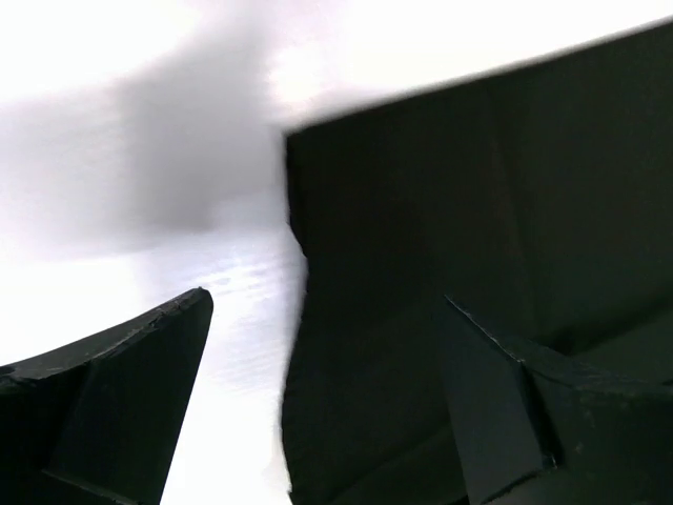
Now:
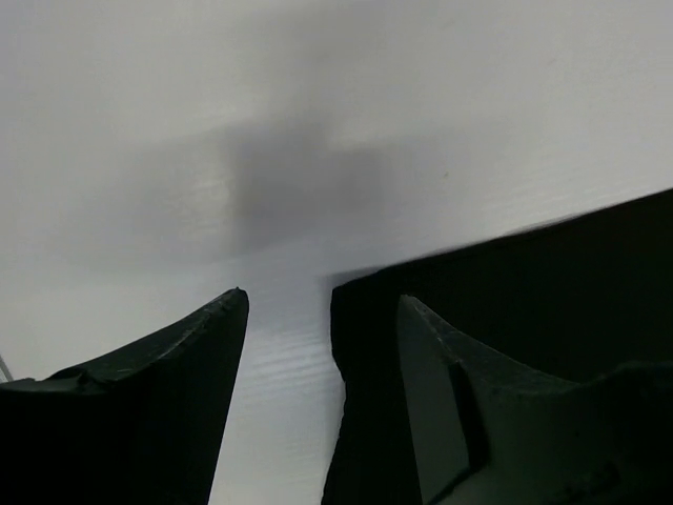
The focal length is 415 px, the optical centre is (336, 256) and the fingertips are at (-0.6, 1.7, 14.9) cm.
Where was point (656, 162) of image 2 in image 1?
out of view
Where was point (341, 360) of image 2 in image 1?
[300, 231]
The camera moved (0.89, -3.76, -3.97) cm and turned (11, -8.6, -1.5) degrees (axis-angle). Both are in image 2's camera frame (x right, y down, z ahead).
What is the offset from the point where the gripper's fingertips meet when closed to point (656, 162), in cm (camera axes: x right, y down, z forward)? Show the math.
Same point in image 1: out of view, so can't triangulate
Estimated depth ≈ 19.8 cm
Right of the camera ≈ 15.5 cm
Down from the camera ≈ -4.5 cm
From the fingertips = (right, down, depth) - fingertips = (15.5, -4.5, 19.8) - (-0.6, 1.7, 14.9) = (16.1, -6.2, 4.9) cm
Is that point where the fingertips would close? no
